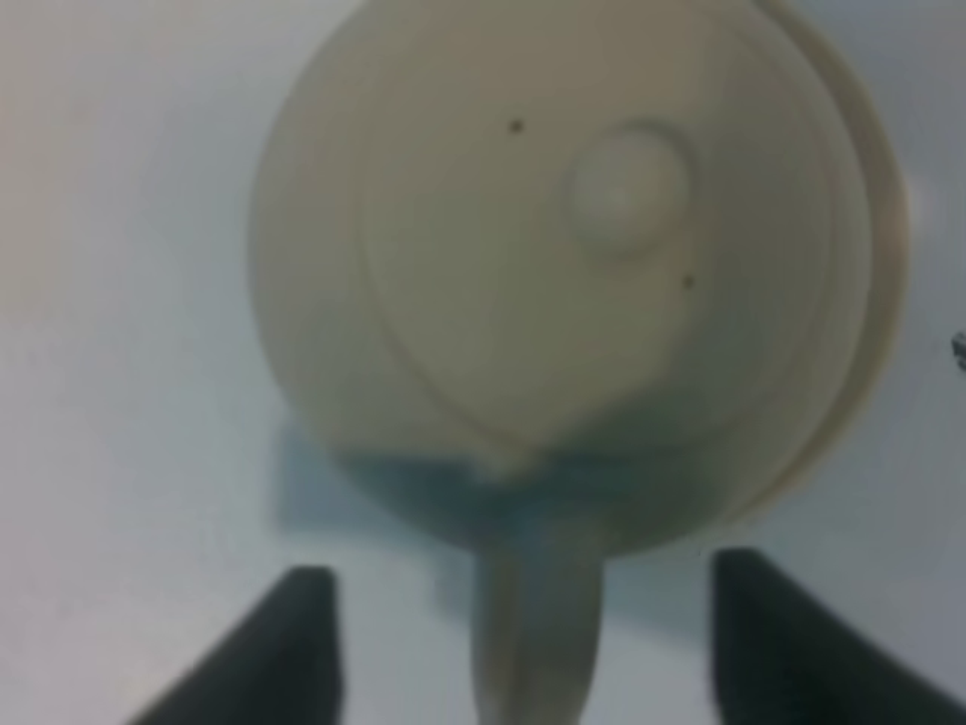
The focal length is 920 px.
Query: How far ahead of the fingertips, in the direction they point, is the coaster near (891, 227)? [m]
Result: 0.066
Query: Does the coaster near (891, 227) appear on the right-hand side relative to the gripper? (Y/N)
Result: Y
